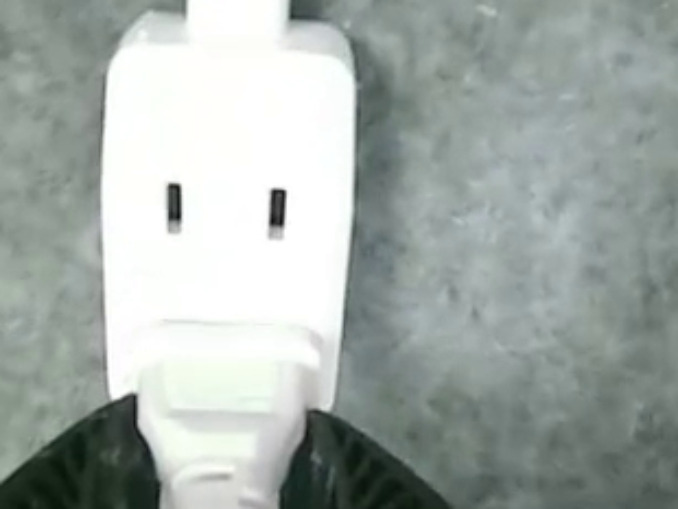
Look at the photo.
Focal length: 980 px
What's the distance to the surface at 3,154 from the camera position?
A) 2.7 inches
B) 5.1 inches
B)

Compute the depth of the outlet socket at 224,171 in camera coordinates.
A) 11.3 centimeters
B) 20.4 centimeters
A)

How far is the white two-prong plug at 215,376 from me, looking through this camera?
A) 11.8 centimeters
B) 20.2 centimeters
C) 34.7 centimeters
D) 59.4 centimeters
A)

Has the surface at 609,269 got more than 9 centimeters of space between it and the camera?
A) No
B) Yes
B)

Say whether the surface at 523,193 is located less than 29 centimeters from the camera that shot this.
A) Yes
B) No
A)

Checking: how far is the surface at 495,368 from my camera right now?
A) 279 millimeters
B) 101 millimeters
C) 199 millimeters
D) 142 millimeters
D)

